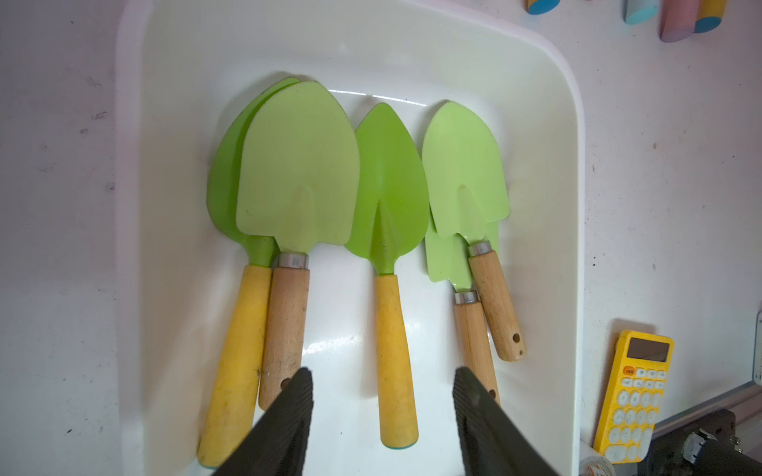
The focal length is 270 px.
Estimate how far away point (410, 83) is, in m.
0.191
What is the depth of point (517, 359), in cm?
19.9
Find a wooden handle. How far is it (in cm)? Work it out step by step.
Pixel: (236, 382)
Edge pixels: (219, 362), (259, 372)
Apparent size = √((259 − 219)² + (372 − 362)²) = 41 px
True size ≈ 2.1 cm
Depth = focal length × true size / apparent size = 270 × 2.1 / 41 = 13.8 cm
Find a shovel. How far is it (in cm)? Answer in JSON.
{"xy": [393, 194], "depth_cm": 19.4}
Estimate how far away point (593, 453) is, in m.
0.260
